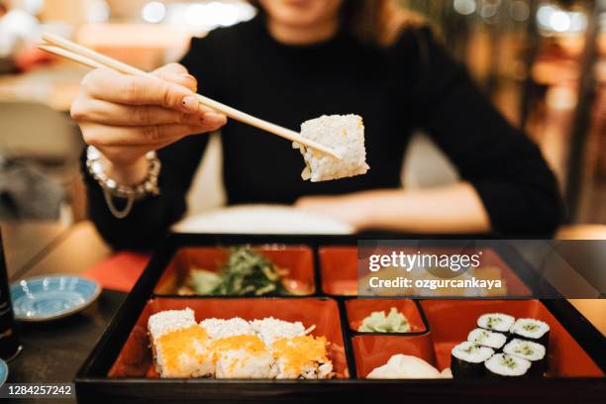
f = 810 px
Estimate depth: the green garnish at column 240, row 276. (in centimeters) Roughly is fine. About 68 centimeters.
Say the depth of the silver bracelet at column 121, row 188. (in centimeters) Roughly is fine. About 70 centimeters from the camera.
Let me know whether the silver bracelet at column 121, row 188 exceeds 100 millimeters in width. No.
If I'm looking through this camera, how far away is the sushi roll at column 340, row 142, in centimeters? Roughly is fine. I'd say 53 centimeters.
